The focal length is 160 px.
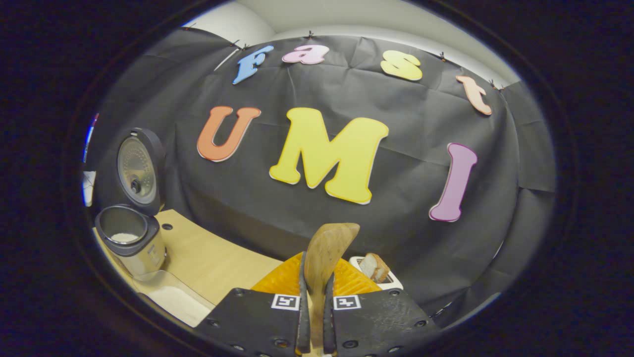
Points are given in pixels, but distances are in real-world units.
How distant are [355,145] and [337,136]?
0.226 ft

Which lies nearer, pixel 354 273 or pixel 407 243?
pixel 354 273

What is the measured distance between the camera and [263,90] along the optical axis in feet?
1.869

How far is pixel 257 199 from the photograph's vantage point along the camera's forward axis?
56.8cm

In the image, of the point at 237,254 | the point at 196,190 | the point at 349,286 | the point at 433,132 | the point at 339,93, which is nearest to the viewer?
the point at 349,286

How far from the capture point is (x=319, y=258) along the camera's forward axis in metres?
0.099

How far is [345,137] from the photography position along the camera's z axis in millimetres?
488

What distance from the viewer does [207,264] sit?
0.424m

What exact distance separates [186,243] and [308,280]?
0.659 metres

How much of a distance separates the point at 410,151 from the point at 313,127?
33.5 cm

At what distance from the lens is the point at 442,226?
42.0cm

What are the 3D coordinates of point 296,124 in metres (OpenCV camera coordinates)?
(-0.059, -0.278, 0.531)

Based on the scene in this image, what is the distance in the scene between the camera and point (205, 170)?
0.615m

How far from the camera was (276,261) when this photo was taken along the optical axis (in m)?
0.598

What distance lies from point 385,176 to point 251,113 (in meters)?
0.589

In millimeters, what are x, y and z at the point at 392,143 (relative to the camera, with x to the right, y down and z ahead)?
(247, -181, 450)

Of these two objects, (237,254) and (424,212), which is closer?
(424,212)

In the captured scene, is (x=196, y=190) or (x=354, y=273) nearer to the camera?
(x=354, y=273)

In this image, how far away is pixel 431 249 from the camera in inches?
17.82

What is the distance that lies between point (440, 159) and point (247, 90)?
866mm

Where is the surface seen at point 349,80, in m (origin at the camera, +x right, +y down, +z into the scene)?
(0.143, -0.504, 0.483)

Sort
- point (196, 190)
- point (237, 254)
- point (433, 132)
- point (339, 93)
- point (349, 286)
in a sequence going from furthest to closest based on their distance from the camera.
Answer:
1. point (196, 190)
2. point (237, 254)
3. point (339, 93)
4. point (433, 132)
5. point (349, 286)

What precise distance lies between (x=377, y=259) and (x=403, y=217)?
167mm
